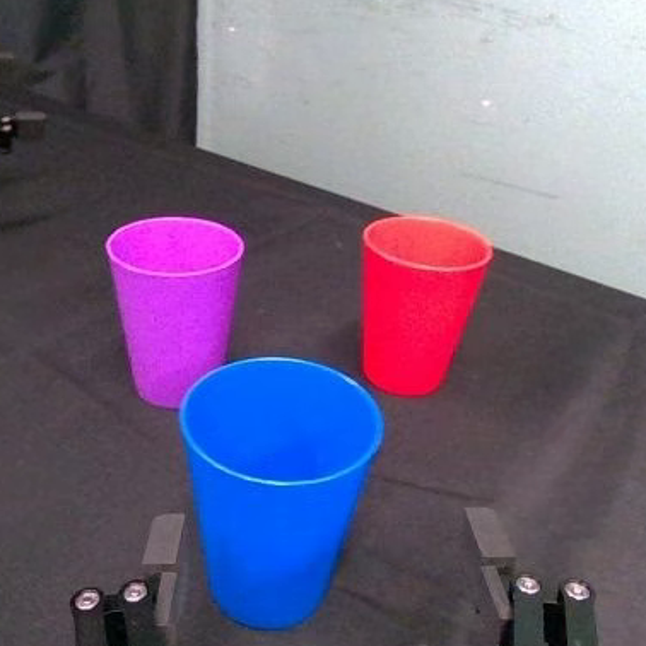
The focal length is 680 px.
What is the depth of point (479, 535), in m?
0.167
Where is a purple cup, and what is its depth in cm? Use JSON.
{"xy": [176, 308], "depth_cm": 30.0}
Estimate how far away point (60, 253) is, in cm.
47.7
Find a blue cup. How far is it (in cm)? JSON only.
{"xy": [281, 489], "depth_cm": 18.8}
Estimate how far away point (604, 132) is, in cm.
72.0
